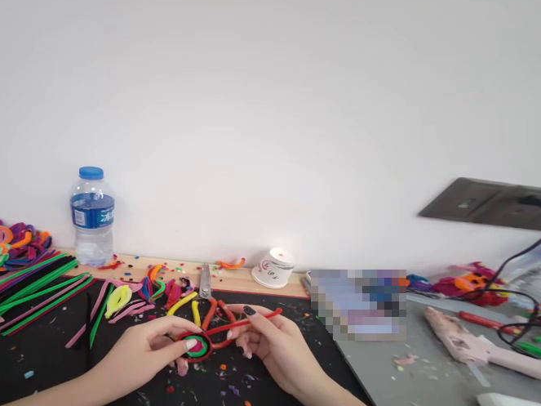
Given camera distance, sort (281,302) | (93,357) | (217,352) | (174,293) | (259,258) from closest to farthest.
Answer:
(93,357) < (217,352) < (174,293) < (281,302) < (259,258)

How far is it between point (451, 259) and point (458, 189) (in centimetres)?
25.3

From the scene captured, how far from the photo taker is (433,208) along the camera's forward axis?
507mm

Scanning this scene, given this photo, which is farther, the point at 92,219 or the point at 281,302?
the point at 281,302

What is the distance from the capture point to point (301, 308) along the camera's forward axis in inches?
17.58

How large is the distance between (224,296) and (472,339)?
36.1 cm

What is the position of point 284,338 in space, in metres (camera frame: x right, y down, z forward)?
(0.018, 0.201, 0.286)

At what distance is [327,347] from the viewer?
0.38 m

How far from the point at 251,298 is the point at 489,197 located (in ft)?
1.33

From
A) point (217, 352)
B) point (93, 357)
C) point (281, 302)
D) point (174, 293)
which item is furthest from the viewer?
point (281, 302)

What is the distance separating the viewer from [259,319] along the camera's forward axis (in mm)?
297

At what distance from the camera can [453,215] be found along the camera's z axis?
0.53 metres

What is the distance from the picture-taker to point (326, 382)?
0.870 ft

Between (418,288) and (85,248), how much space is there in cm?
62.5

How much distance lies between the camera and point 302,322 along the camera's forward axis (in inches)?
16.37

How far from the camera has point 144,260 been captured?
1.412 ft

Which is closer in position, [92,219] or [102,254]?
[92,219]

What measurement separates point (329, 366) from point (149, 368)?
25.0 cm

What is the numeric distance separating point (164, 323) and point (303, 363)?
0.512ft

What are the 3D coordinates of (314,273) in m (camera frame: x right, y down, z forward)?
(0.075, 0.171, 0.496)

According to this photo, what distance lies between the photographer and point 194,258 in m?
0.47

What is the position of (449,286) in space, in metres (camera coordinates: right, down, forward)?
(0.315, 0.214, 0.591)

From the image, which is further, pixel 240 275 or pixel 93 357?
pixel 240 275
